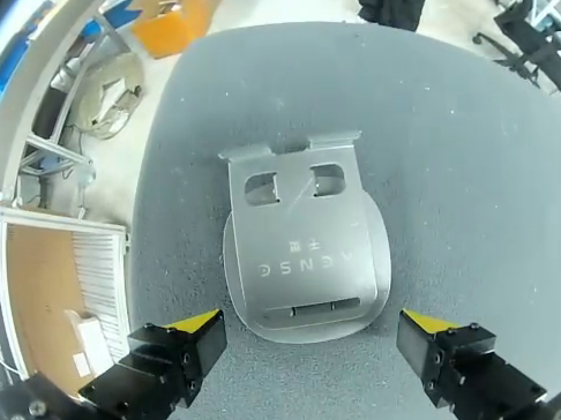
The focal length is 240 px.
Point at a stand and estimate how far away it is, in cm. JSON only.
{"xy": [300, 259], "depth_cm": 10.4}
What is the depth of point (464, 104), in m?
0.14
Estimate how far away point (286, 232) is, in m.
0.10
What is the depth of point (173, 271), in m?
0.12
